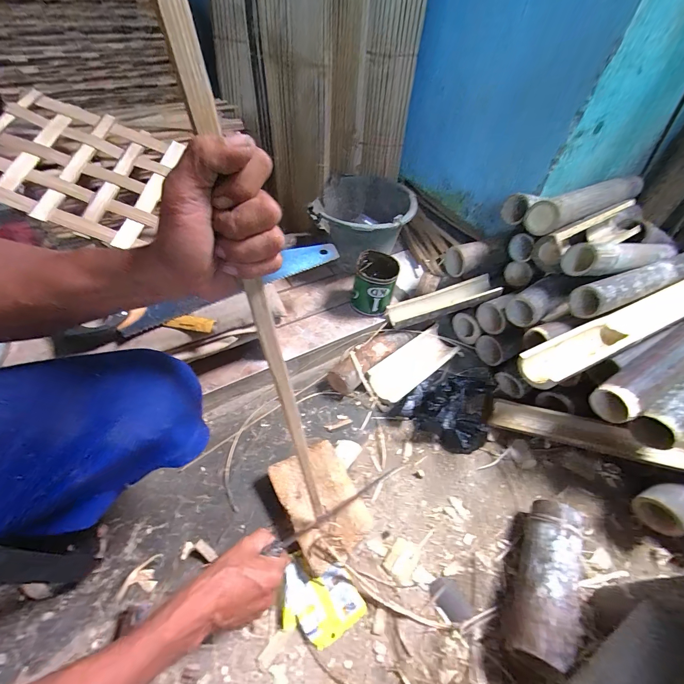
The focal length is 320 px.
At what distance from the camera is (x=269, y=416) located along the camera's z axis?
2.063 feet

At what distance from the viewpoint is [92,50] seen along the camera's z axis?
58.0 centimetres

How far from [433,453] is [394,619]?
0.844ft

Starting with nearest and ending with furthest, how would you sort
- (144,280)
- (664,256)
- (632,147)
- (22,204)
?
(144,280) < (22,204) < (664,256) < (632,147)

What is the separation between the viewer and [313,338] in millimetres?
700

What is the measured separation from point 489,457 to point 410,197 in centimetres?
60.8

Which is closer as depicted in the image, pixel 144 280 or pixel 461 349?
pixel 144 280

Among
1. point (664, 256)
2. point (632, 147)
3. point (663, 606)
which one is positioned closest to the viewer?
point (663, 606)

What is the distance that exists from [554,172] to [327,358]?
0.657 m

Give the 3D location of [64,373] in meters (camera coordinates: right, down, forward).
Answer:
(-0.263, 0.030, 0.302)

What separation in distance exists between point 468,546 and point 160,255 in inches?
23.00

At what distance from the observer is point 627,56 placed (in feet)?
1.976

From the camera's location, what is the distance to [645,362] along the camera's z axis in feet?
1.664

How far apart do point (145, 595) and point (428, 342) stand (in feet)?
2.173

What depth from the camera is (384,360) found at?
0.680 m

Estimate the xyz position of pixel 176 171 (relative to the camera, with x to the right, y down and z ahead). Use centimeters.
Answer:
(-10.0, -10.3, 19.2)

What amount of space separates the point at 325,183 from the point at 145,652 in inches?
33.37

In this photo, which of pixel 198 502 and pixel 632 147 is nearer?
pixel 198 502

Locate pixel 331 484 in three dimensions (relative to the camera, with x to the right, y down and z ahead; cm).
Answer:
(-1.7, 23.0, 51.3)

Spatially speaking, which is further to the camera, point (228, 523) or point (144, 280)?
point (228, 523)

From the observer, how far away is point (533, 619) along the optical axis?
0.399 m

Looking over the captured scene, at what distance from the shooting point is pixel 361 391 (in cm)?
68.1

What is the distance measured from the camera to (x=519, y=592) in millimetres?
431
